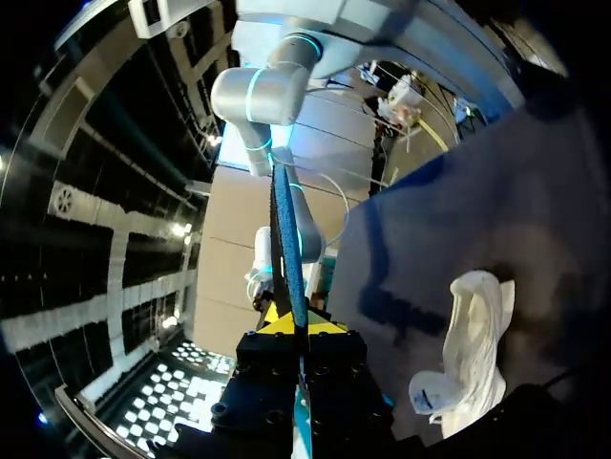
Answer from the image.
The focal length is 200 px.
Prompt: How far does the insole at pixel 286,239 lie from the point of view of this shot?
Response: About 0.09 meters from the camera.

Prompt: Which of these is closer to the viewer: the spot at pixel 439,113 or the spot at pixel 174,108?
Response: The spot at pixel 439,113.

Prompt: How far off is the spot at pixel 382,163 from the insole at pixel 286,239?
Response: Just about 2.65 meters.

